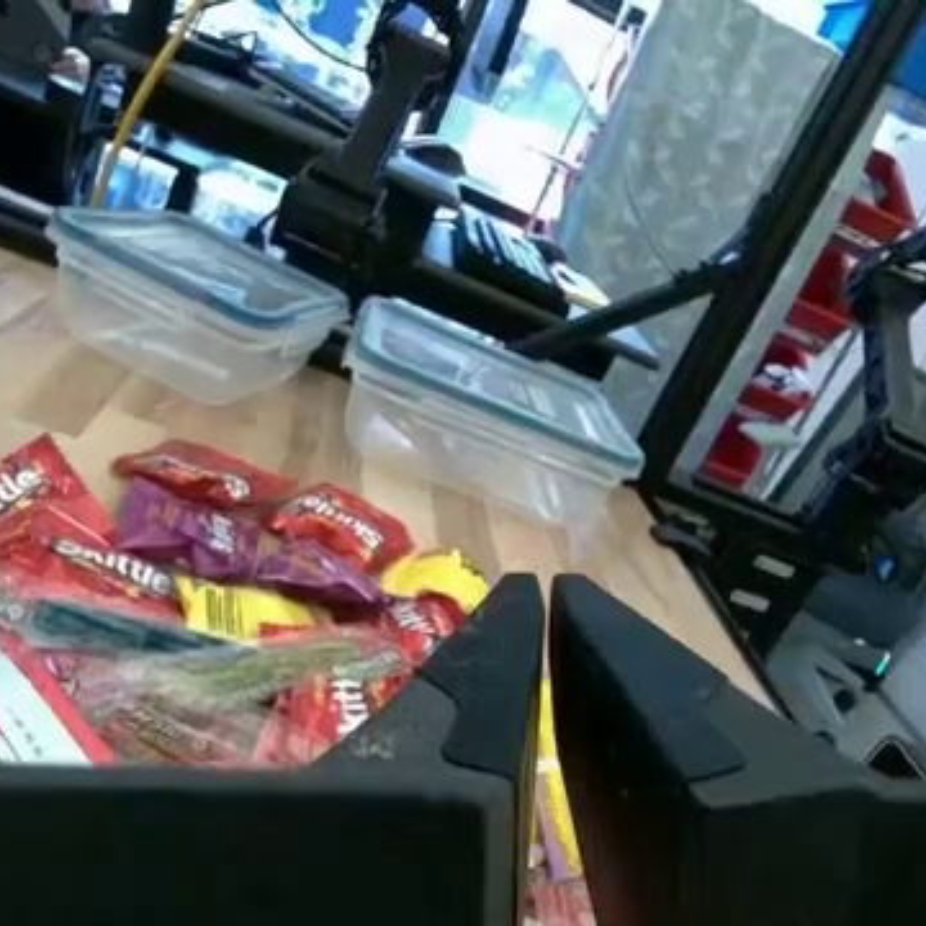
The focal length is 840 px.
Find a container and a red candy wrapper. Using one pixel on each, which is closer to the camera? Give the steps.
Container: at (181, 299), depth ~ 54.6 cm
Red candy wrapper: at (327, 515), depth ~ 44.3 cm
Compare the depths: 44.3 < 54.6
Closer: red candy wrapper
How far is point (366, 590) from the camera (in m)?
0.401
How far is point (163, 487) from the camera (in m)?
0.419
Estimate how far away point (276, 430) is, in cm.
56.4
